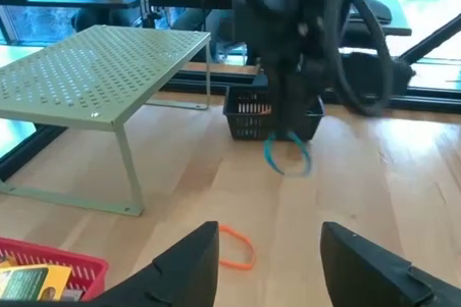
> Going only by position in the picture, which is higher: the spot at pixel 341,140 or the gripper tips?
The spot at pixel 341,140.
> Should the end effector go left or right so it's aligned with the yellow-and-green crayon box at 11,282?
Left.
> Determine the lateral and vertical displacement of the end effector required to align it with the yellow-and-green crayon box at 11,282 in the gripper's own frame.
191mm to the left, 110mm down.
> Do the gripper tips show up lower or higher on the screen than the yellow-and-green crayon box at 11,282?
Higher.
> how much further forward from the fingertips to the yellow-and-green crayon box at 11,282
119mm.
